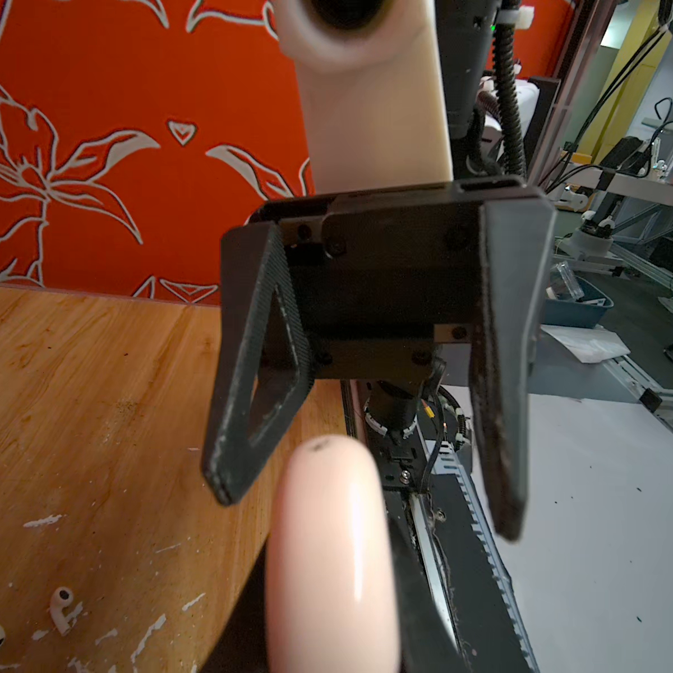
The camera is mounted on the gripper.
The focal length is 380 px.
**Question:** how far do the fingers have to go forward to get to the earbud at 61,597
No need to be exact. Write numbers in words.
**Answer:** Eleven centimetres.

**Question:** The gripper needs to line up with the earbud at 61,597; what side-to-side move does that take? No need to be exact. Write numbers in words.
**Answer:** Left by twenty-one centimetres.

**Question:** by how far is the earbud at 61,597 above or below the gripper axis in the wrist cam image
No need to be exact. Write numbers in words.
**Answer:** Down by twenty-two centimetres.

